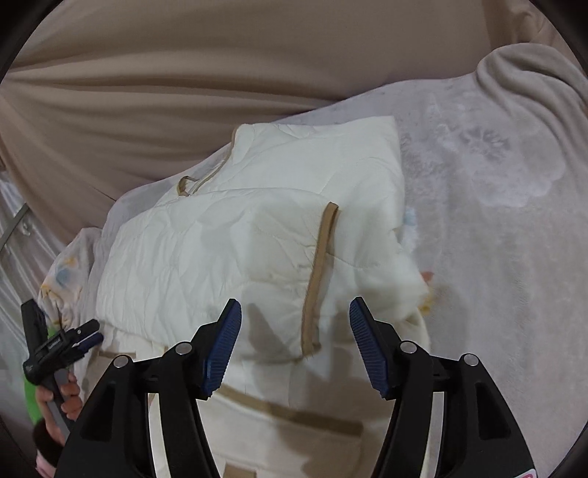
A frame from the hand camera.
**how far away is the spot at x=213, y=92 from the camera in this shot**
314 mm

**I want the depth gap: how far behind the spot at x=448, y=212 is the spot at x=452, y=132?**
34 mm

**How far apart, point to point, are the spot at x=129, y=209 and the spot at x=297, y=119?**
470 mm

